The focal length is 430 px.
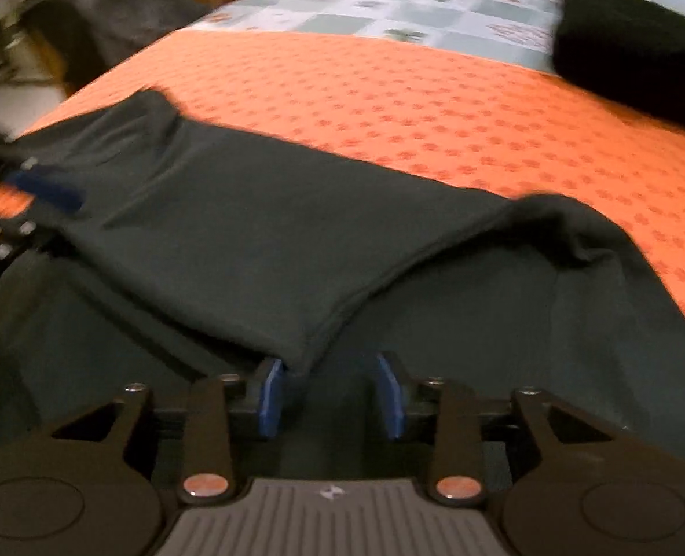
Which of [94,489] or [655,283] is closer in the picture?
[94,489]

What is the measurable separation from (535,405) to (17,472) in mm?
99

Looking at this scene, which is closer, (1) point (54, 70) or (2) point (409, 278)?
(2) point (409, 278)

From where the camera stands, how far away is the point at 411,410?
3.86 inches

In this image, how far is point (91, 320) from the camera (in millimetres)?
195

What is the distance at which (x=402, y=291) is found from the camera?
0.625ft

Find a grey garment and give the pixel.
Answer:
(114, 8)

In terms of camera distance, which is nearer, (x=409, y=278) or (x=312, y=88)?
(x=409, y=278)

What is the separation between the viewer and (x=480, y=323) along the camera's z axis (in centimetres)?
18.0

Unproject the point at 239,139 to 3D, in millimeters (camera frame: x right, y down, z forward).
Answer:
(-75, -101, 295)

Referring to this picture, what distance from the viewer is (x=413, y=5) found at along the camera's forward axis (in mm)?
622

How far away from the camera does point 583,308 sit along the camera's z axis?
193mm

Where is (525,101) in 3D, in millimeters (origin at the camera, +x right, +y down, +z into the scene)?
(181, -172, 371)

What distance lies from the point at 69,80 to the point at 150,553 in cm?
93.4

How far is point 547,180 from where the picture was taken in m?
0.29

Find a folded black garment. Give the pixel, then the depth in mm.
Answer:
[659,60], 262 mm

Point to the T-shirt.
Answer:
[288,245]

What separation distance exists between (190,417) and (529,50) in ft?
1.90

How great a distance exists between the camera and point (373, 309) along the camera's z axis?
0.19 m

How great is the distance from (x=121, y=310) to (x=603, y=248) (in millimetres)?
260
